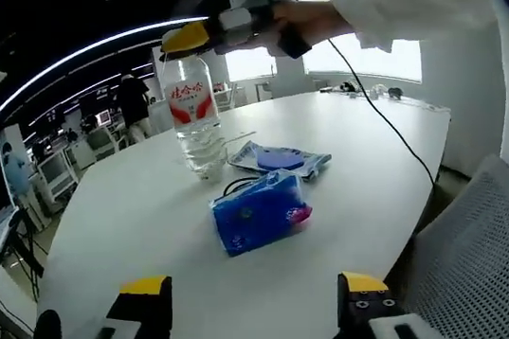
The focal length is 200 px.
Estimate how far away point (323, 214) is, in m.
0.28
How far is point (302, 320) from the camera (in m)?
0.16
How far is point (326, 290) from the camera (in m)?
0.18
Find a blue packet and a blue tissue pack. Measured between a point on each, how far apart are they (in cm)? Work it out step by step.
Blue packet: pixel (260, 158), depth: about 45.5 cm
Blue tissue pack: pixel (260, 214), depth: about 27.7 cm
Difference across the image: about 10.5 cm
Depth difference = 45.5 - 27.7 = 17.8 cm
Distance = sqrt(difference across the image^2 + depth difference^2) = sqrt(10.5^2 + 17.8^2) = 20.7 cm
